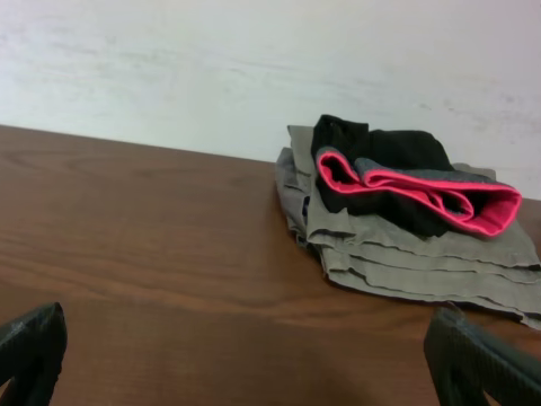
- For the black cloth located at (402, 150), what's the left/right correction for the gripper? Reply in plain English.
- 192 millimeters right, more or less.
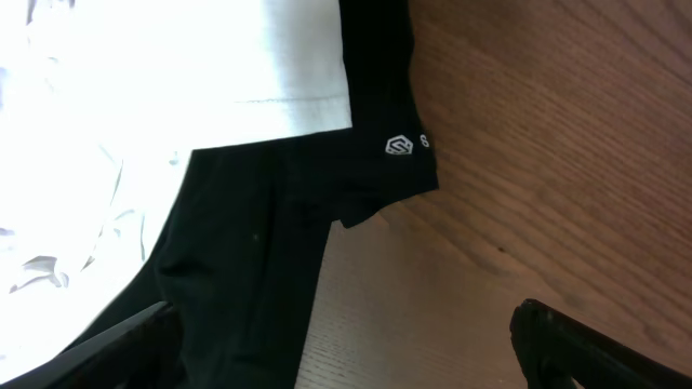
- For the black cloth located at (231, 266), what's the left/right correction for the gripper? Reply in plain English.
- 78 millimeters left, more or less.
